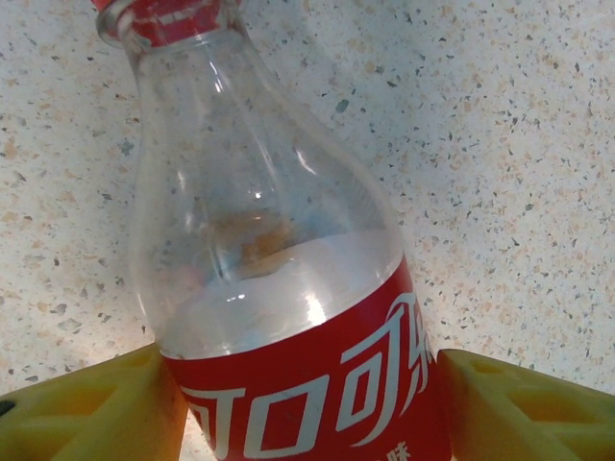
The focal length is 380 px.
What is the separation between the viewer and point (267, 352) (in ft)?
0.23

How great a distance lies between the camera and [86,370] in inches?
2.96

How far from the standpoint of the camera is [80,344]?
107 mm

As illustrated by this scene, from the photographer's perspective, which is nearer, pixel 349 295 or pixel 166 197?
pixel 349 295

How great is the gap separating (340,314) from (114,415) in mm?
41

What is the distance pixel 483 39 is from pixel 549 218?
8.1 centimetres

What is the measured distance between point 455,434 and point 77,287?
10.4 centimetres

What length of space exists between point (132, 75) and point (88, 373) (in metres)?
0.08

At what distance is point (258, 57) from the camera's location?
0.380ft

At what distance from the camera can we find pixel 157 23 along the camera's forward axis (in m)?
0.10

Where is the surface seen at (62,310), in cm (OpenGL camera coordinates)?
(-6.9, -2.3, -10.5)

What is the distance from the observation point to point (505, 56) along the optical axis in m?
0.15

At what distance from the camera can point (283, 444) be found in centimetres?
7.2

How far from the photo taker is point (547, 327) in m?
0.17

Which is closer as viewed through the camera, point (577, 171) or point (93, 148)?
point (93, 148)

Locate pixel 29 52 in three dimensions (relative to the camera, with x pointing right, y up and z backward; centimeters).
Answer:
(-7.3, 4.6, -9.7)

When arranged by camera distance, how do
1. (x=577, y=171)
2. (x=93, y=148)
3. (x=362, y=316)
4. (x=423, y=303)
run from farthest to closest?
(x=577, y=171), (x=423, y=303), (x=93, y=148), (x=362, y=316)
